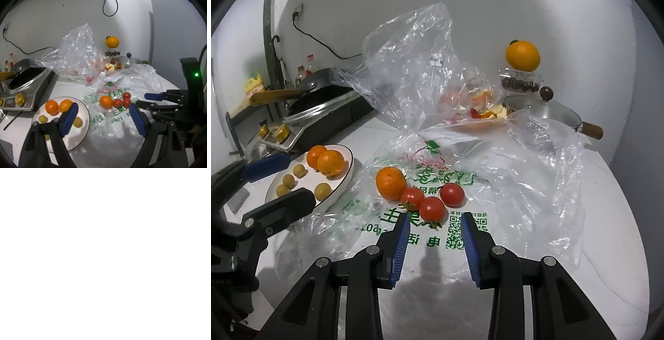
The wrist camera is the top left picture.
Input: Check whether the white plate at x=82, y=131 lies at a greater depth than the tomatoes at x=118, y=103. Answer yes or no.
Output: no
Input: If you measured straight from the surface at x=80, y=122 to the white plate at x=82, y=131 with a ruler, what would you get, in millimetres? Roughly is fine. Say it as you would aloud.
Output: twenty-three millimetres
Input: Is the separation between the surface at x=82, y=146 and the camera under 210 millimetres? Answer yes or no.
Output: yes
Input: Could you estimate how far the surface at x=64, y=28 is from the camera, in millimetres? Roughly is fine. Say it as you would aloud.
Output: four hundred twenty-nine millimetres
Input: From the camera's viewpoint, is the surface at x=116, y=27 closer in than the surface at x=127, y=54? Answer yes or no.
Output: no
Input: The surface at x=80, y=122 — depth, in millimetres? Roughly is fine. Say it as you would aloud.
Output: one hundred sixty-four millimetres
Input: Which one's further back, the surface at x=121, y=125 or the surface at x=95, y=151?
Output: the surface at x=121, y=125
